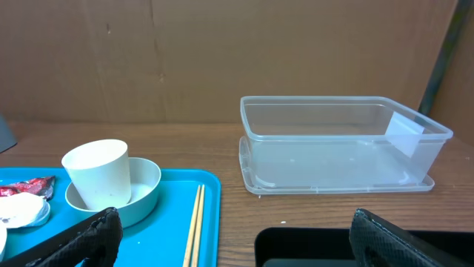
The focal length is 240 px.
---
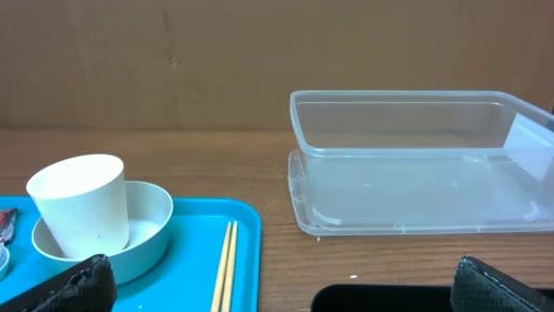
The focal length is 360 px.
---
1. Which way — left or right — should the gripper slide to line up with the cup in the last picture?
left
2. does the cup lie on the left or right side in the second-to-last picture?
left
